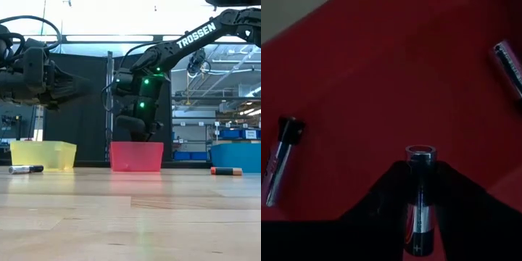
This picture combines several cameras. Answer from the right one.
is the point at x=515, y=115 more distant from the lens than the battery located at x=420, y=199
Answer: Yes
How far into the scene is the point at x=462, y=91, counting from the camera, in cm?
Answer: Around 14.5 centimetres.
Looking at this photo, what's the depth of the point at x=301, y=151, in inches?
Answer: Its depth is about 5.6 inches.
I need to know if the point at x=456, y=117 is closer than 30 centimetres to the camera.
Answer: Yes
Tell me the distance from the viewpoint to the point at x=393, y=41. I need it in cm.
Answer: The depth is 13.9 centimetres.
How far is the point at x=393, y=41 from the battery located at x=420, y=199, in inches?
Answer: I get 3.6 inches.
